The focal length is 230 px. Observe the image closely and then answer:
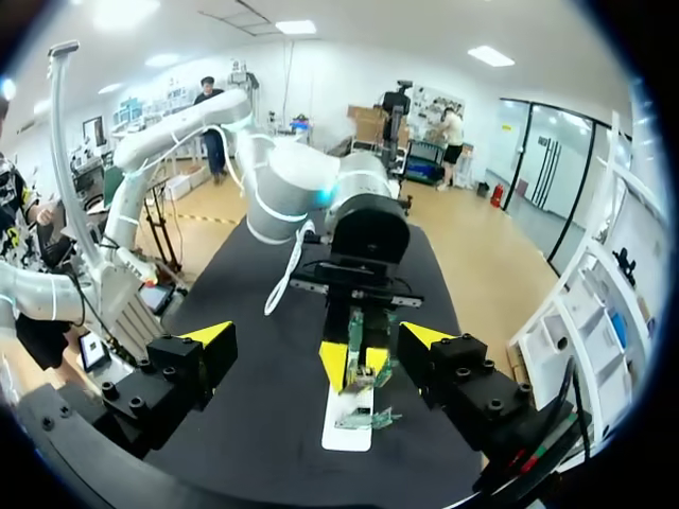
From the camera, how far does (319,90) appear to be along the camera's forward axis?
11.034 ft

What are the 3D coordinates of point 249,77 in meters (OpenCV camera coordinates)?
(-1.398, -3.159, 3.130)

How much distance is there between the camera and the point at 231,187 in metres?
2.874

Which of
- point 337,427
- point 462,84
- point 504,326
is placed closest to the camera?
point 337,427

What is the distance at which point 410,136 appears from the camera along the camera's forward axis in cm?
360.9

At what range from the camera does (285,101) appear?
353.0 cm

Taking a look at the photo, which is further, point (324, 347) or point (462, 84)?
point (462, 84)

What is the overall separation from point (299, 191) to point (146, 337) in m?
0.780

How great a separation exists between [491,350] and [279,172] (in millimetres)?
1658

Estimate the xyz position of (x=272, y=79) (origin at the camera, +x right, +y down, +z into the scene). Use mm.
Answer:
(-994, -3172, 3270)

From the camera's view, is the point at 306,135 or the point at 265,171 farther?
the point at 306,135

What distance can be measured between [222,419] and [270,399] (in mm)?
97

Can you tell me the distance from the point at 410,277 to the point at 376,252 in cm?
44.7

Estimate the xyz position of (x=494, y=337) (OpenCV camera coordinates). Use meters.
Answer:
(1.230, 0.657, 1.179)

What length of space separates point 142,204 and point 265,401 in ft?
2.378

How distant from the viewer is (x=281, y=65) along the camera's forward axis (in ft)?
10.124

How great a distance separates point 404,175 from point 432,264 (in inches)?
130.72

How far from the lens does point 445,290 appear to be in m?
0.562

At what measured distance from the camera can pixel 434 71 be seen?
9.201ft

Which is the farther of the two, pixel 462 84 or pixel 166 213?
pixel 462 84

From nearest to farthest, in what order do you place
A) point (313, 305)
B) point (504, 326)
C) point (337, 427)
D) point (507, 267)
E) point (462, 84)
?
point (337, 427), point (313, 305), point (504, 326), point (507, 267), point (462, 84)

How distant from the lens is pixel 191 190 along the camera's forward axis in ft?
9.163

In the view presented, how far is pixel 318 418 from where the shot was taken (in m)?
0.294
